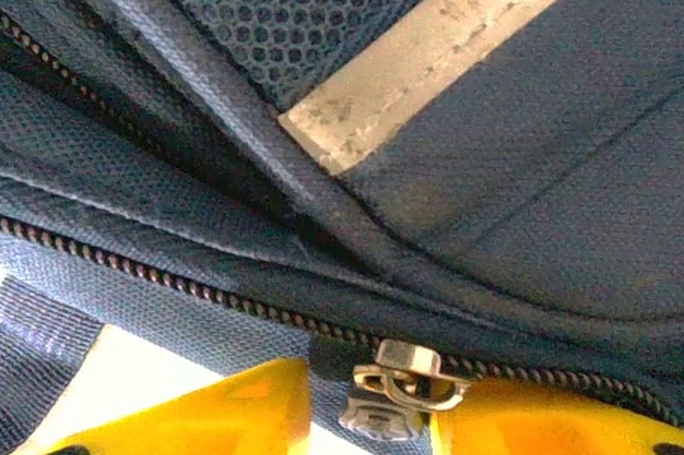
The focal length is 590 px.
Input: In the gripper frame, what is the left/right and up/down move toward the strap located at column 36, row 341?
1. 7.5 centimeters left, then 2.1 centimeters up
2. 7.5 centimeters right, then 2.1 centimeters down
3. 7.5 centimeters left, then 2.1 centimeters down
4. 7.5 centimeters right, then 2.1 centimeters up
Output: 3.
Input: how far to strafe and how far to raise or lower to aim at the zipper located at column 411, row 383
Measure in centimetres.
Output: 0.5 centimeters right, then 1.5 centimeters up
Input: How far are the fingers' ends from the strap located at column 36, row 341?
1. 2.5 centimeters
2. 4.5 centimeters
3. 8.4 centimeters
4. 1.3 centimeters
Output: 3.
